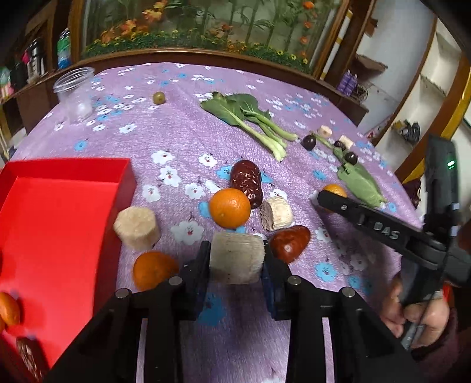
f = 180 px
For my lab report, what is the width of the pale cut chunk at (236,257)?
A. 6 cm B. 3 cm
B. 3 cm
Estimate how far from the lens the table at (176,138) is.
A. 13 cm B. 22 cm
B. 22 cm
